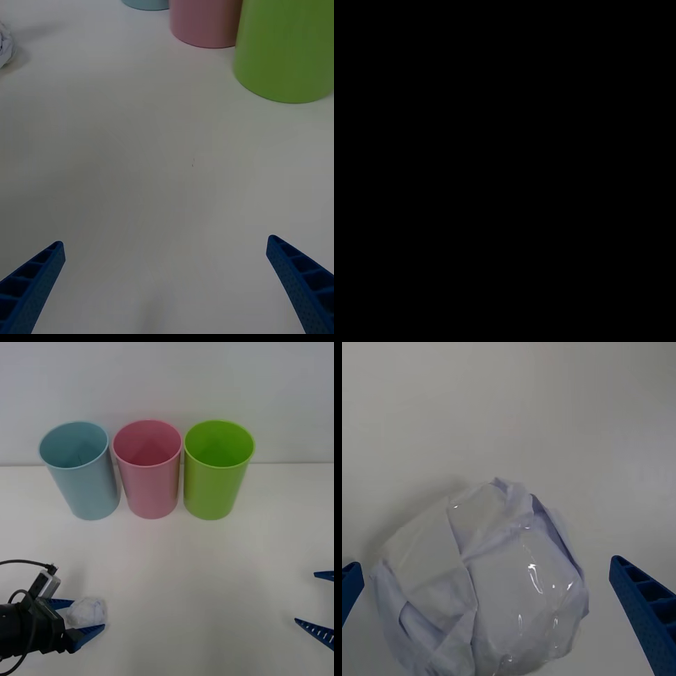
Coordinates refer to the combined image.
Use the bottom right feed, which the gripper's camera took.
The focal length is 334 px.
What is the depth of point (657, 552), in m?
0.208
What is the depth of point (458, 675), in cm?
9.1
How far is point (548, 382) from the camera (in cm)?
21.6
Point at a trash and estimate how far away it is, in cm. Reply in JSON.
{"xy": [482, 591], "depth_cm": 9.8}
